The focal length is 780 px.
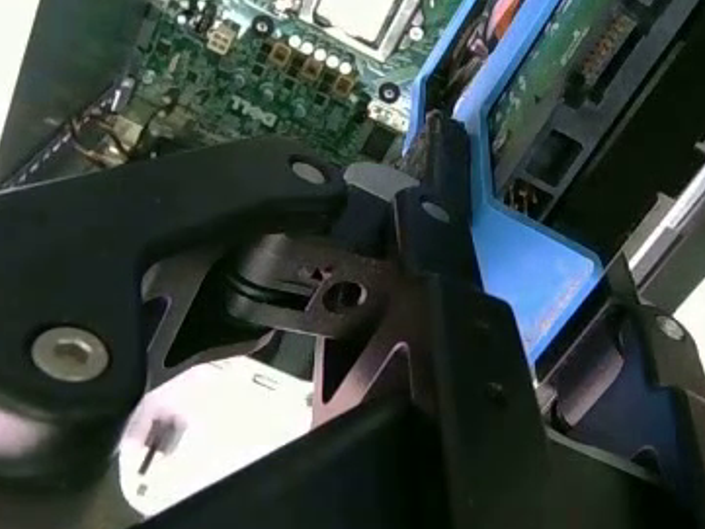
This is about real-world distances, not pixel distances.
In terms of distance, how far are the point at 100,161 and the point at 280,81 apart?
101 mm

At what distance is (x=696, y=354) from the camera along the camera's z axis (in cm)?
11.8

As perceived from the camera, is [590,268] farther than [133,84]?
No

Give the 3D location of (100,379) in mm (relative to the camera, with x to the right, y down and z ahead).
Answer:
(-22, 10, 70)

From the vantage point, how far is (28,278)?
0.249ft

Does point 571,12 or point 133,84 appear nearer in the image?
point 571,12

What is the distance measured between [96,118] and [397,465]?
38.0 centimetres

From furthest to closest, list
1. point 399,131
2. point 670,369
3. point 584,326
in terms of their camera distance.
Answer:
point 399,131 → point 584,326 → point 670,369

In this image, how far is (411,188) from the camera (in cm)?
11.9

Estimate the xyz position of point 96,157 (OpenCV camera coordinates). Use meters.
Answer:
(-0.129, -0.055, 0.411)

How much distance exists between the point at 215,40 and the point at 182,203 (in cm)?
34.5

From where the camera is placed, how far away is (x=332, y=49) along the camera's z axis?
412 mm

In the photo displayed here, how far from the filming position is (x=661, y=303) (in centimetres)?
29.2

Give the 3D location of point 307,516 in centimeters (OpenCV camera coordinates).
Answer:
(-0.4, 2.2, 6.8)

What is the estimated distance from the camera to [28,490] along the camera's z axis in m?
0.070

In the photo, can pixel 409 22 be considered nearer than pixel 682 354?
No

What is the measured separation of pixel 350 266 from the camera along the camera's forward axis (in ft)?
0.351

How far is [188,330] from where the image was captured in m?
0.104

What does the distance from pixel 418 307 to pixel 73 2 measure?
0.268m

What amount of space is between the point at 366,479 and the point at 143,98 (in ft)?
1.319

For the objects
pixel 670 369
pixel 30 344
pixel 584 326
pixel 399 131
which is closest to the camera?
pixel 30 344

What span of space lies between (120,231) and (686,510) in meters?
0.069

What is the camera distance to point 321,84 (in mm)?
425
